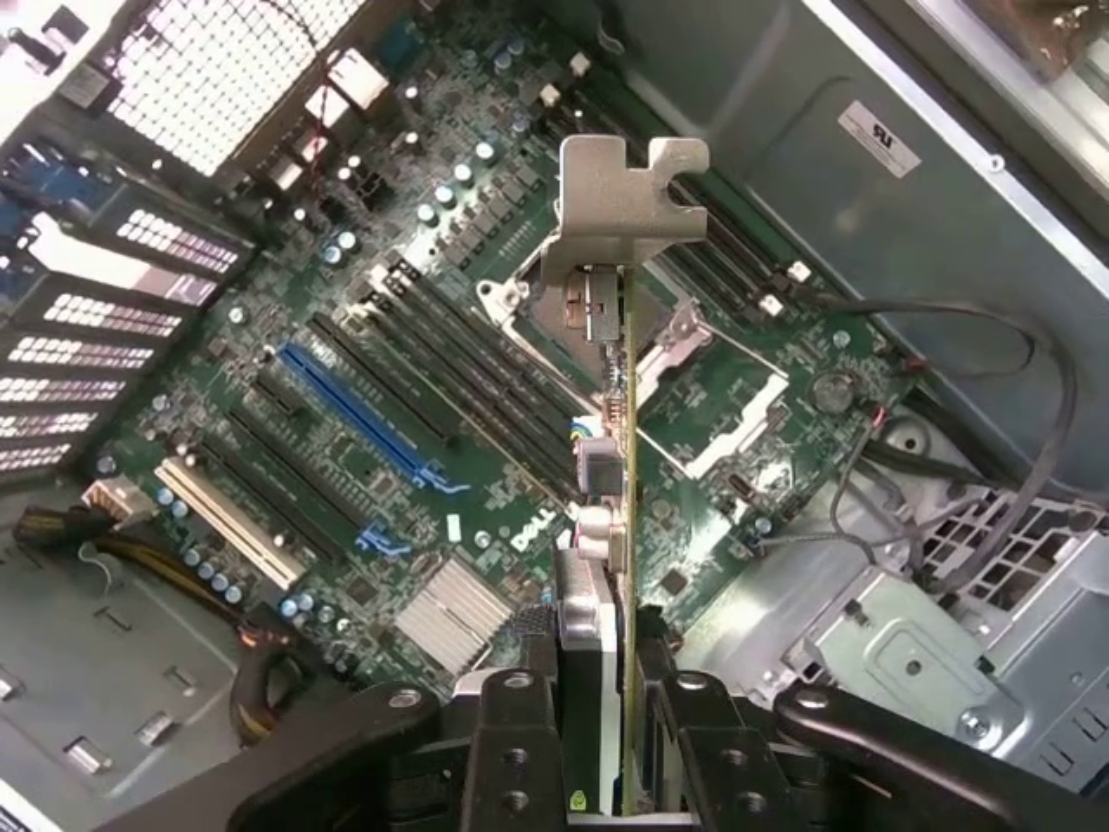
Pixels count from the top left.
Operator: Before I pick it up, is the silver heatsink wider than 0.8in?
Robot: Yep.
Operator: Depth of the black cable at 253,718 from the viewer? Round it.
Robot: Depth: 11in.
